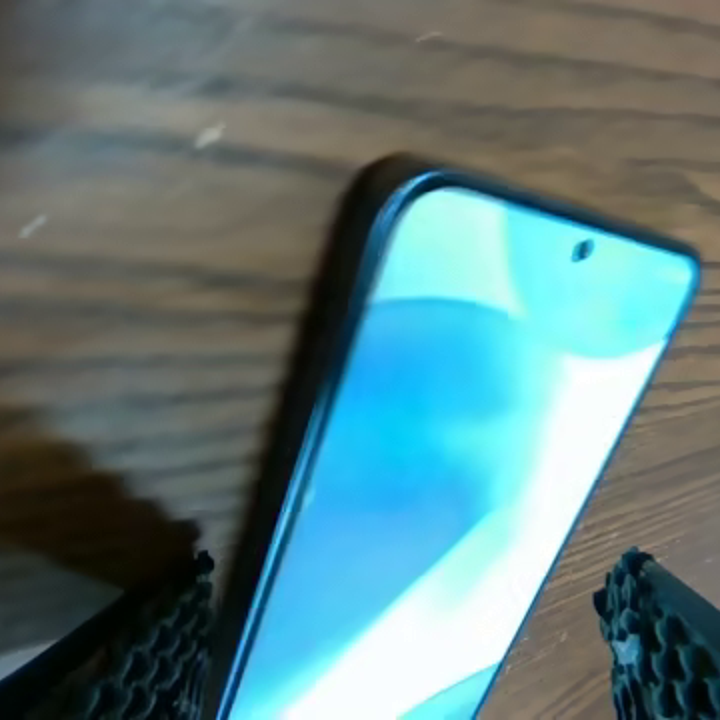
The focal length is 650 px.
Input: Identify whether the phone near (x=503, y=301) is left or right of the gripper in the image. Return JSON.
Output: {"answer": "right"}
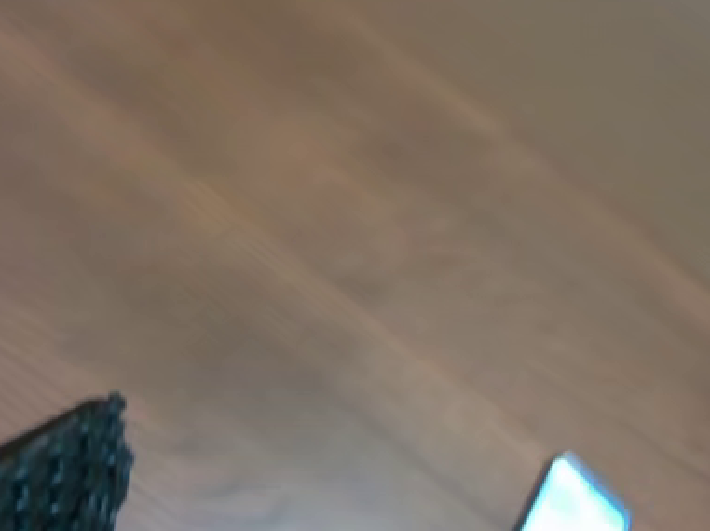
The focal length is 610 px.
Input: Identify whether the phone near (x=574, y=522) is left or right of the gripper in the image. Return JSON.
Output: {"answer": "right"}
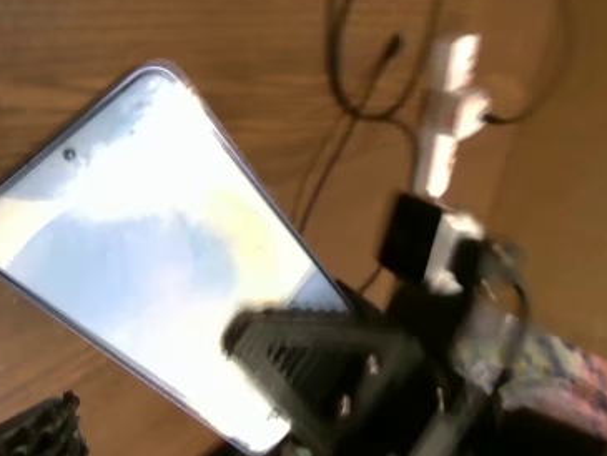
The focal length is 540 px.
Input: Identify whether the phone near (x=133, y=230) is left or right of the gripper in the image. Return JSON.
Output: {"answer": "left"}
